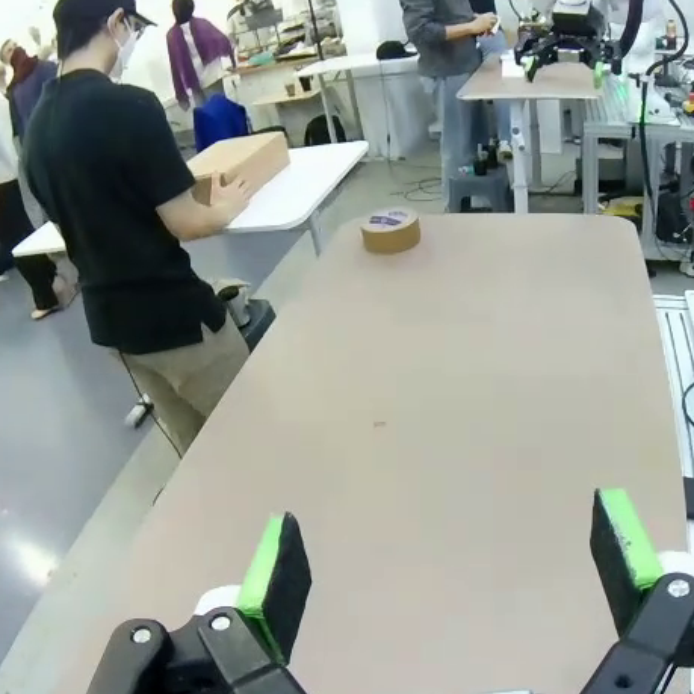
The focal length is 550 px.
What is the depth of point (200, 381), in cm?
111.6
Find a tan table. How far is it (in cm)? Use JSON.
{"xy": [427, 425], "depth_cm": 64.0}
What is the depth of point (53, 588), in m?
1.360
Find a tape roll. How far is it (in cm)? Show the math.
Position in the image: (390, 227)
Opposite edges: (362, 235), (419, 227)
Span in pixels = √((419 - 362)² + (235 - 227)²) = 58 px
Physical span ≈ 10.3 cm
Distance = focal length · physical span / span in pixels = 550 · 10.3 / 58 = 97.7 cm
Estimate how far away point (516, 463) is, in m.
0.587
